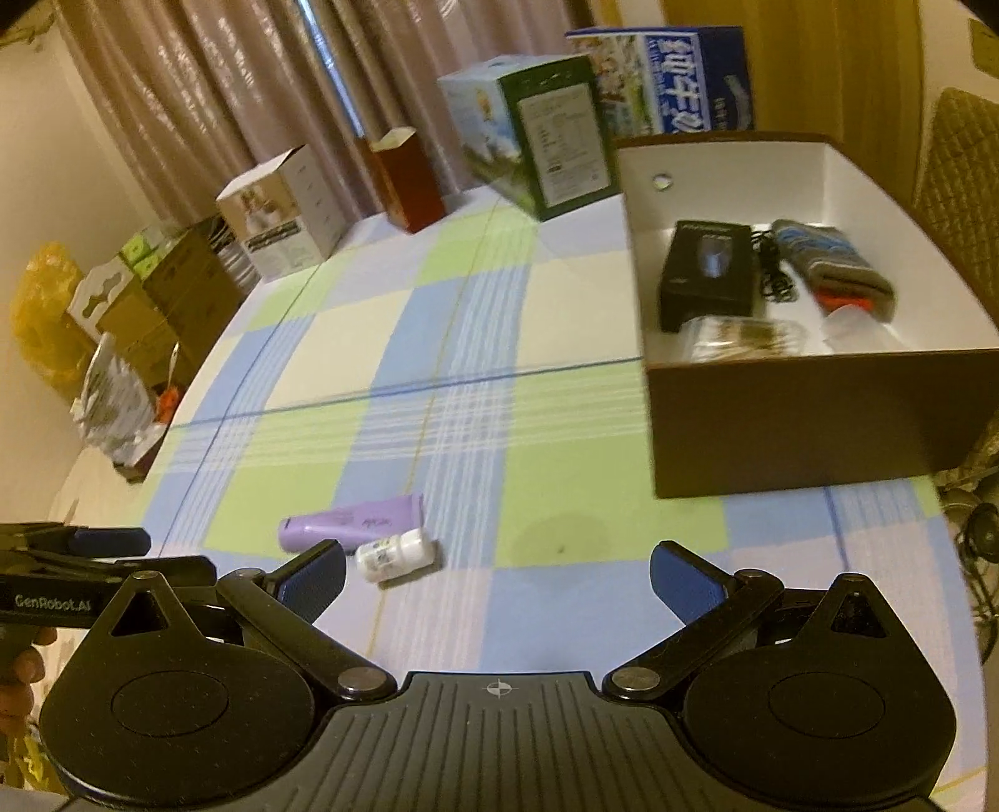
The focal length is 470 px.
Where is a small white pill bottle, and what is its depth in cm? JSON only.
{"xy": [393, 556], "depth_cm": 28.7}
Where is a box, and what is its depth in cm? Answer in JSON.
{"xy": [282, 210], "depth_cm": 60.5}
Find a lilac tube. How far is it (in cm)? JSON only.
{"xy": [362, 523], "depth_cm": 32.0}
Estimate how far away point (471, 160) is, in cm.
68.9
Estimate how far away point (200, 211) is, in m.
1.51
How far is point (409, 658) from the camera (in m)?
0.26
